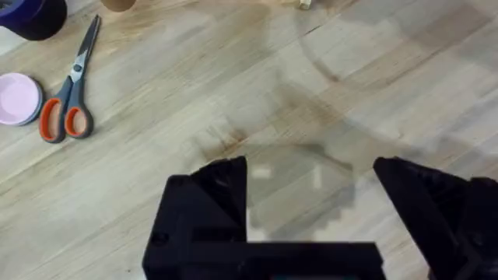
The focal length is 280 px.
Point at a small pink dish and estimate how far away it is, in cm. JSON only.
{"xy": [16, 99], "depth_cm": 43.1}
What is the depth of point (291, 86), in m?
0.43
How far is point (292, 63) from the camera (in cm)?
43.8
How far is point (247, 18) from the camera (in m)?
0.45
